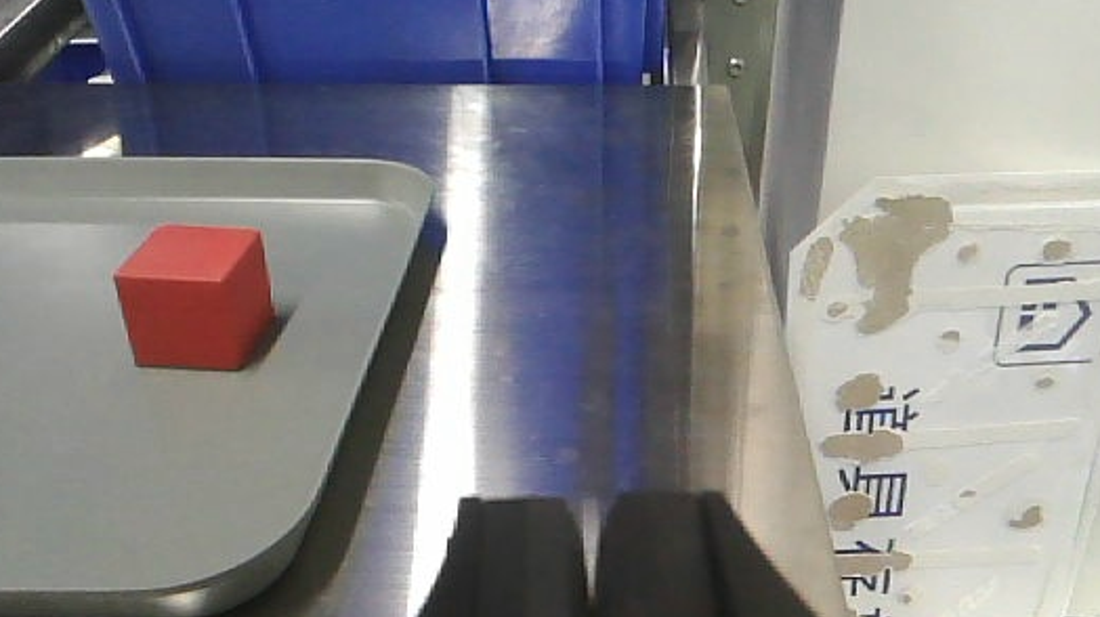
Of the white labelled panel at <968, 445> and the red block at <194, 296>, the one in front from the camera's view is the red block.
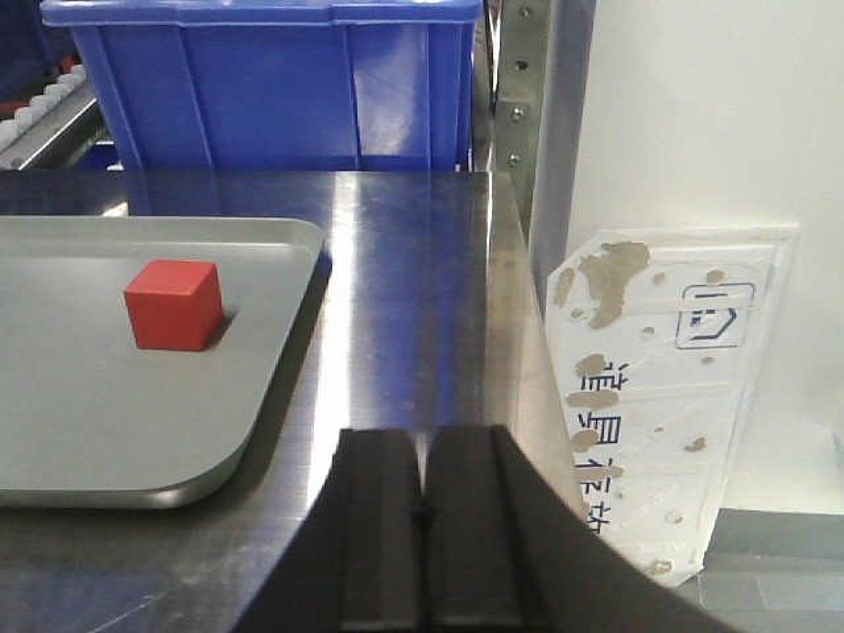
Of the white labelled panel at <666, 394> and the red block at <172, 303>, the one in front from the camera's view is the red block.
